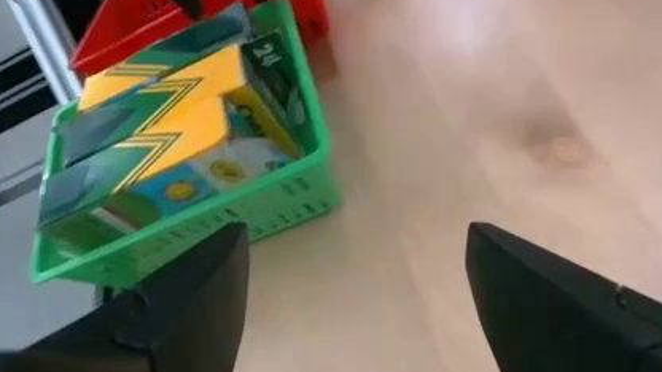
What distance is the green basket seen at (295, 193) from the robot's fingertips, in cm?

about 12.7 cm

how much do we translate the arm in the plane perpendicular to the gripper's axis to target the red basket seen at (132, 8)
[cm]

left: 14.2 cm, then up: 2.6 cm

Distance the end effector must still advance to draw level with the red basket seen at (132, 8), in cm?

about 28.6 cm

